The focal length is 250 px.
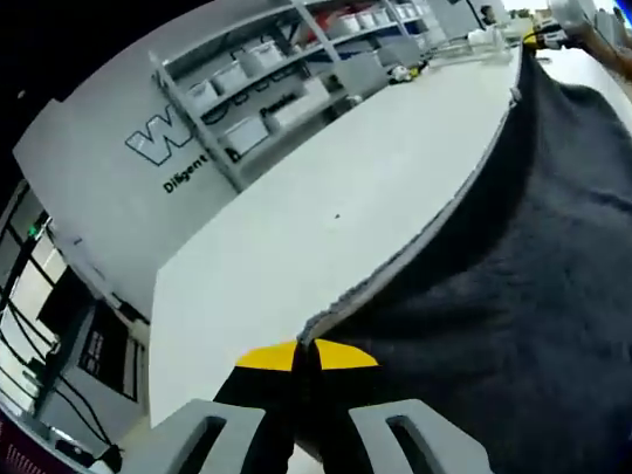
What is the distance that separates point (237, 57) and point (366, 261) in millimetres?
2865

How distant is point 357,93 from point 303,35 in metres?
1.355

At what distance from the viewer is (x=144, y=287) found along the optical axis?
2.123 m

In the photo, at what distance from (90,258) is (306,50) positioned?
2918 mm

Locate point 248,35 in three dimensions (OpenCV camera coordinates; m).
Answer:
(-0.698, -2.182, 1.962)

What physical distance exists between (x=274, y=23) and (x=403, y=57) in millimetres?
1706

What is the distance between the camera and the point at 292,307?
0.318m

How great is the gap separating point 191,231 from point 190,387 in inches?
93.21

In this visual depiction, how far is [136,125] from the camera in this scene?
70.49 inches

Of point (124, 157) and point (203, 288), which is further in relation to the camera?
point (124, 157)

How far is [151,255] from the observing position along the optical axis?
2140mm

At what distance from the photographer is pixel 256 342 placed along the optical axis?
29.9cm

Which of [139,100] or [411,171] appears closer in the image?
[411,171]

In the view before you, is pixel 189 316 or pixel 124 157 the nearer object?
pixel 189 316

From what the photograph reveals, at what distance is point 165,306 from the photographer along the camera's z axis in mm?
540

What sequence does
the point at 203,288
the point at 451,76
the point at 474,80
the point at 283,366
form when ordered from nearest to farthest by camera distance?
the point at 283,366 → the point at 203,288 → the point at 474,80 → the point at 451,76

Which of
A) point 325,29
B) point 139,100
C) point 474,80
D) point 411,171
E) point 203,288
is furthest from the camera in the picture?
point 325,29

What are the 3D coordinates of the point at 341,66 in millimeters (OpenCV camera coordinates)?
(252, -1569, 1891)

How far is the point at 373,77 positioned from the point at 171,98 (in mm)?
2026

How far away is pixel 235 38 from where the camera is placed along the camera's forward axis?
180.8 centimetres

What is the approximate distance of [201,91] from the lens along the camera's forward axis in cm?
168.9

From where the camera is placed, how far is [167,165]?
2078 mm

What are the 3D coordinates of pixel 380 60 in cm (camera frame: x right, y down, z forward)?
(91.1, -237.2, 265.3)
